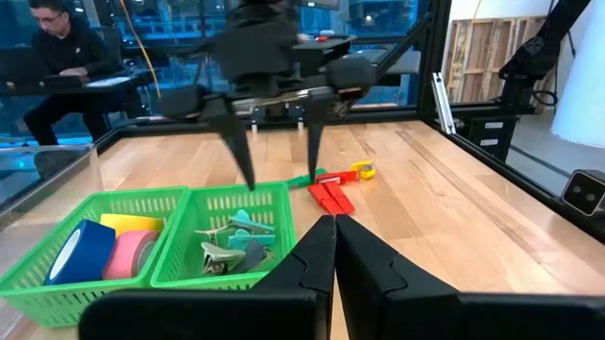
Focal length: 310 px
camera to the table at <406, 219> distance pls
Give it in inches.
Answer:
~15.7 inches
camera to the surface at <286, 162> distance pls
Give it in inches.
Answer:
~22.7 inches
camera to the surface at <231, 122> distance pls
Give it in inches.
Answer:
~11.3 inches
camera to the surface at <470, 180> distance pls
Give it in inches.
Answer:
~19.6 inches
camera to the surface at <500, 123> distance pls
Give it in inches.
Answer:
~33.0 inches
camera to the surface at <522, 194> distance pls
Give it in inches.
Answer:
~17.9 inches
